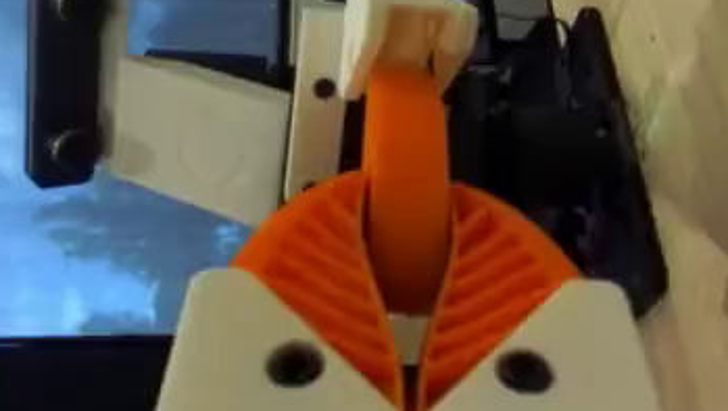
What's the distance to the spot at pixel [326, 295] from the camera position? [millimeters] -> 158 mm.
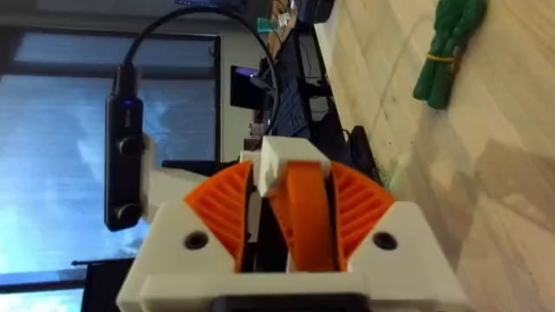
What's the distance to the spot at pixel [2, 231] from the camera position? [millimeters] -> 1639 mm.
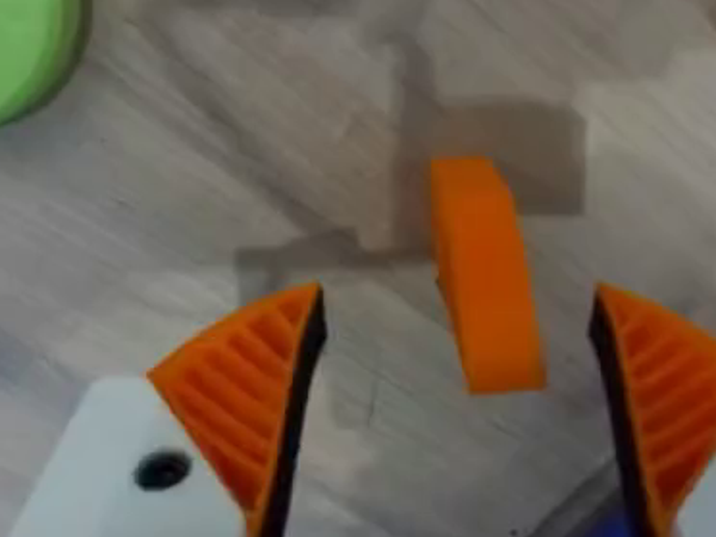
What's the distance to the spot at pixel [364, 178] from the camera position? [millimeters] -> 242 mm.
